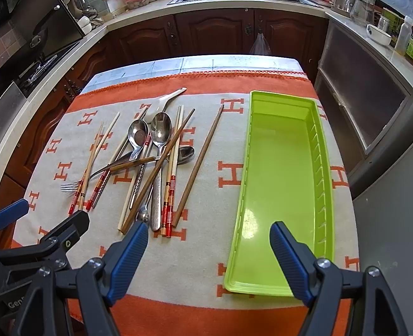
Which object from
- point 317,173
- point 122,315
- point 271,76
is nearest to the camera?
point 122,315

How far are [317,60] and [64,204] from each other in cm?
121.1

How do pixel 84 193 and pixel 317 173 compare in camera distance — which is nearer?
pixel 317 173

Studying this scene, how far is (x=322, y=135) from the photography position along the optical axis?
0.800 ft

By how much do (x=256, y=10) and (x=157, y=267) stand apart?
3.215 ft

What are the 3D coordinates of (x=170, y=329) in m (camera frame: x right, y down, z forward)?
(-0.045, 0.199, 0.174)

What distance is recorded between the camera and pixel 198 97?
381 mm

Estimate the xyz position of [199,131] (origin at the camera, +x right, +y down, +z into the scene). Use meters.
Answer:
(-0.013, -0.062, 0.330)

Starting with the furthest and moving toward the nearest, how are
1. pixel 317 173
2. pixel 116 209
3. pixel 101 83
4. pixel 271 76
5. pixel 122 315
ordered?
pixel 101 83 > pixel 271 76 > pixel 116 209 > pixel 317 173 > pixel 122 315

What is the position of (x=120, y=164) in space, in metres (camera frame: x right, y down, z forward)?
(-0.144, -0.005, 0.300)

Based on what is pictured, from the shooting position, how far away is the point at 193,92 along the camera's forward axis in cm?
39.3

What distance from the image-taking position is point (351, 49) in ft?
1.62

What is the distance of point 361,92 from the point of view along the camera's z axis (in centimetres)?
50.7

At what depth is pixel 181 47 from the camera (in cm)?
82.6

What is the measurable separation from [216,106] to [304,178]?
212 millimetres

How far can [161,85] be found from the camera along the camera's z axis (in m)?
0.42

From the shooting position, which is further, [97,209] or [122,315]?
[97,209]

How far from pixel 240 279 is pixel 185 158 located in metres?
0.19

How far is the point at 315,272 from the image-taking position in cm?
6.7

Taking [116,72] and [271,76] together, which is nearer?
[271,76]

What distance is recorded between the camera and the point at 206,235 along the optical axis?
238 mm

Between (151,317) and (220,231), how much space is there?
150 mm

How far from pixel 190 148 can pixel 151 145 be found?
0.240 ft
